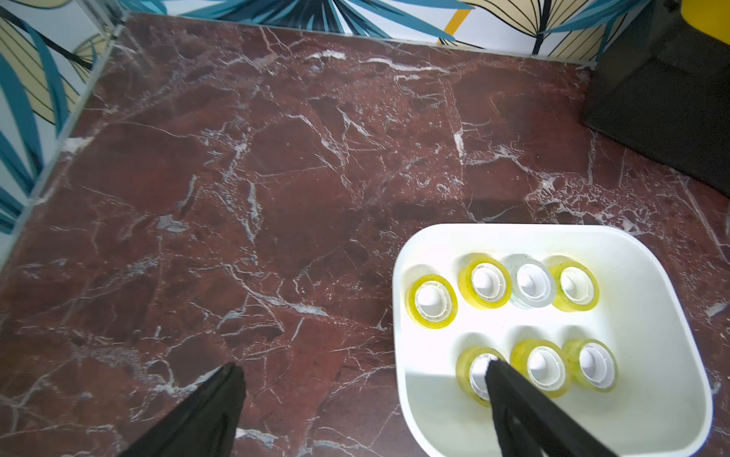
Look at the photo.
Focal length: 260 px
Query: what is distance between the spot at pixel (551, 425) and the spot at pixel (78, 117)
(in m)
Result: 0.480 metres
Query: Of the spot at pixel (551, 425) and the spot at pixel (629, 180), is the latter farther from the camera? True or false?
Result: true
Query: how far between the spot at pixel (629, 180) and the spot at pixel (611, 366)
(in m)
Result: 0.235 metres
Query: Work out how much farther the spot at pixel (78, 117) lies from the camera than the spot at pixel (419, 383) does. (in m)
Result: 0.063 metres
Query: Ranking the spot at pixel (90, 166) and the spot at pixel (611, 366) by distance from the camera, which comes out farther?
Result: the spot at pixel (90, 166)
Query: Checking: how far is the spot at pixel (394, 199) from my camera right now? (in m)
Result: 0.300 metres
